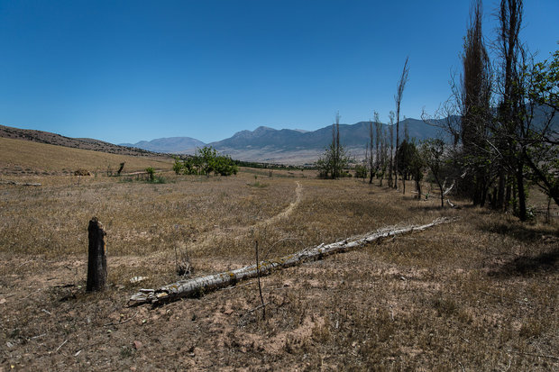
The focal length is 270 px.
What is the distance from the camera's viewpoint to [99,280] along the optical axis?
6445mm

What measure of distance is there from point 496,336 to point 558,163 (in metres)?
10.3

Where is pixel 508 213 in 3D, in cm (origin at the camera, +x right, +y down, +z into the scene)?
(1348, 164, 1602)

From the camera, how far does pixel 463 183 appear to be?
27.4 m

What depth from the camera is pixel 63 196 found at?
19391mm

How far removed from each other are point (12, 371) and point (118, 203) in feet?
52.6

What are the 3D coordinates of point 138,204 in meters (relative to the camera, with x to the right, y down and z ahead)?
(-9.37, 1.26, 18.11)

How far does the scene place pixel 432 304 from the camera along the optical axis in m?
6.16

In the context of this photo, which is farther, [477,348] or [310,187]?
[310,187]

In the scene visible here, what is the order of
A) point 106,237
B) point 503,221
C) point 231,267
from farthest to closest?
point 503,221 > point 106,237 > point 231,267

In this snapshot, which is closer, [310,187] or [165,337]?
[165,337]

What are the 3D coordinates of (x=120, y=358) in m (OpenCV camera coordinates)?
(-2.58, 2.79, 4.42)

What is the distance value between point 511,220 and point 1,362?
19.1 metres

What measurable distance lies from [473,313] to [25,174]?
51.5 meters

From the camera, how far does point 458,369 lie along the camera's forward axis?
13.6 feet

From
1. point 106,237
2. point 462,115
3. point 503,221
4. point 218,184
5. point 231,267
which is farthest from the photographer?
point 218,184

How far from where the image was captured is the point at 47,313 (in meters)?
5.51

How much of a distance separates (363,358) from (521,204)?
14290mm

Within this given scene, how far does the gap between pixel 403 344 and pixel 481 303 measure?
2786 mm

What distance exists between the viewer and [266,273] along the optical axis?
8.09 m

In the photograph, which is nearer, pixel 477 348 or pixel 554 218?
pixel 477 348

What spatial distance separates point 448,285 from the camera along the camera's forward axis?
23.5 feet

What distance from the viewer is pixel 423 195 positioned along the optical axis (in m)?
27.6
